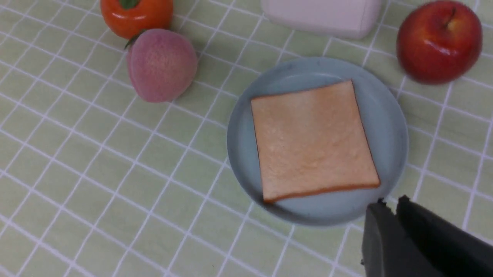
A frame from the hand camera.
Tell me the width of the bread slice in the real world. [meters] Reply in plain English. My estimate is 0.108 m.
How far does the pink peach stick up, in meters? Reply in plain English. Its top is 0.074 m up.
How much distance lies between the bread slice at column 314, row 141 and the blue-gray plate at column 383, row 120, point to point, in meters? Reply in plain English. It comes to 0.084 m.
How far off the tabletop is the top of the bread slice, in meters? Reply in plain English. Its top is 0.033 m up.
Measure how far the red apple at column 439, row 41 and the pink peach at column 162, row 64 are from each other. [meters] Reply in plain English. My estimate is 0.277 m.
